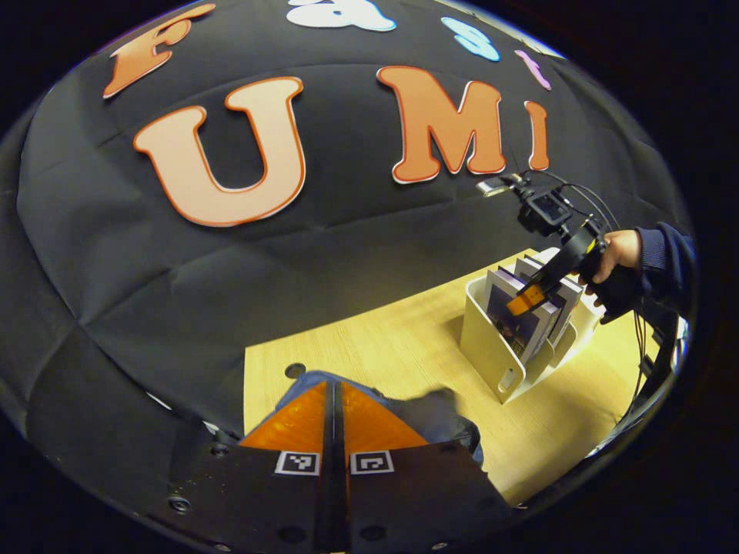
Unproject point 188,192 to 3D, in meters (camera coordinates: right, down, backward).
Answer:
(-0.329, -0.188, -0.346)

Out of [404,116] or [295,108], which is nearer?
[295,108]

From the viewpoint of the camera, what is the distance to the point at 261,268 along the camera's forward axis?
1.676 feet

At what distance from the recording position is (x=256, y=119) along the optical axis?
30.7 cm

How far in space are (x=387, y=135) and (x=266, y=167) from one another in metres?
0.24

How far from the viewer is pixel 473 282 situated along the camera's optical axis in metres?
0.48

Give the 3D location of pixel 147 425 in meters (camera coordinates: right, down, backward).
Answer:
(-0.516, 0.418, -0.300)

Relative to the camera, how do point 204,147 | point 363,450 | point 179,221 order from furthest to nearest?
1. point 179,221
2. point 204,147
3. point 363,450

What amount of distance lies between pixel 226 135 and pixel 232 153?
1.74 inches

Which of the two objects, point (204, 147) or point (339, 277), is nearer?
point (204, 147)

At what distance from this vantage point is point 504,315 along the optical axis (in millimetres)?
412

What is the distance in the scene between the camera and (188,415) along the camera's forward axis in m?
0.49

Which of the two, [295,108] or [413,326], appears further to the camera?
[413,326]

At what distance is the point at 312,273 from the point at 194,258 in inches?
10.97

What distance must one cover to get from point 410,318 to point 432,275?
16.0 cm

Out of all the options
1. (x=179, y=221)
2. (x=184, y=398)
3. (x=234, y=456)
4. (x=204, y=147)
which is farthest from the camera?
(x=184, y=398)

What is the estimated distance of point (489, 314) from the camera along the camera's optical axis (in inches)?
18.09

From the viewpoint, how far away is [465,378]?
1.559 ft

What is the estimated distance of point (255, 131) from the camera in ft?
1.06

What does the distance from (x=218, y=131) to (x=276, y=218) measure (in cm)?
23.7

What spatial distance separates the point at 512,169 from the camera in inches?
21.98

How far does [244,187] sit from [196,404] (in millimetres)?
707

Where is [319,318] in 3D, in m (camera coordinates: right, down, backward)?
(-0.137, 0.133, -0.668)
